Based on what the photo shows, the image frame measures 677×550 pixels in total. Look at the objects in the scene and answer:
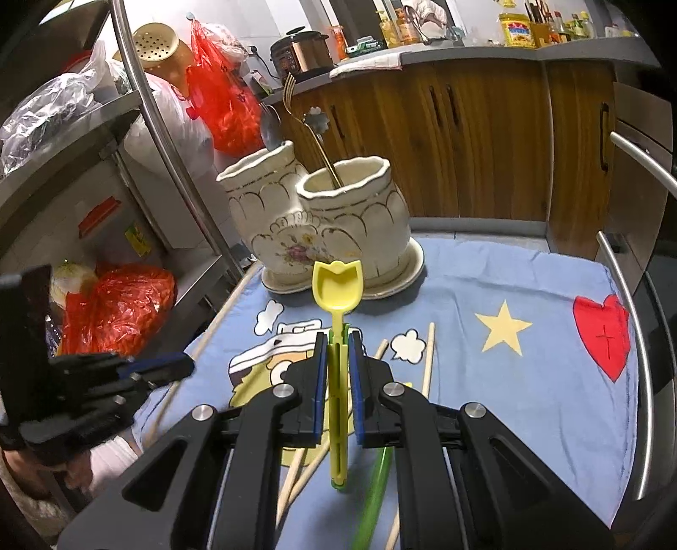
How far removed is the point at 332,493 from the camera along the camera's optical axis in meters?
0.13

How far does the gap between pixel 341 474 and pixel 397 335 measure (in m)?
0.13

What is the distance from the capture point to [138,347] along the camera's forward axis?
0.37 metres

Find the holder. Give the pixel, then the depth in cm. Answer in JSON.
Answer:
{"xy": [321, 220], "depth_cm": 19.7}

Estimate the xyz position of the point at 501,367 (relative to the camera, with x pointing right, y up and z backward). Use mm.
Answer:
(122, -66, -155)

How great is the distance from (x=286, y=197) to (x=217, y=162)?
2.762ft

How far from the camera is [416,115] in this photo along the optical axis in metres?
0.78

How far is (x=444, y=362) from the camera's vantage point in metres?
0.18

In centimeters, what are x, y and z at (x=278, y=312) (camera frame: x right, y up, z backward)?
(-6.2, -3.8, -27.9)

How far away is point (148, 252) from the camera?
574mm

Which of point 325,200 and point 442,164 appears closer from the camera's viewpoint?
point 325,200

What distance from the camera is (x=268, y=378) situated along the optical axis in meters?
0.22

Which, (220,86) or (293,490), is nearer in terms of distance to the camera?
(293,490)

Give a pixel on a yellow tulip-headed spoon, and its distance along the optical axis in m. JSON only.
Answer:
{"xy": [337, 287], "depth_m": 0.139}

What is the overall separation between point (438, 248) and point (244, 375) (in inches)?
9.46

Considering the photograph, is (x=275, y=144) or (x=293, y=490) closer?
(x=293, y=490)

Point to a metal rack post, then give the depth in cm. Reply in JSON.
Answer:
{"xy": [166, 140], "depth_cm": 39.0}

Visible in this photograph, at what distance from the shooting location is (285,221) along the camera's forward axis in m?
0.22

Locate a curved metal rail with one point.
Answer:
(642, 362)

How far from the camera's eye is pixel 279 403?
0.234 ft

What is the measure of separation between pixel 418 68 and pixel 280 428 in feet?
3.28
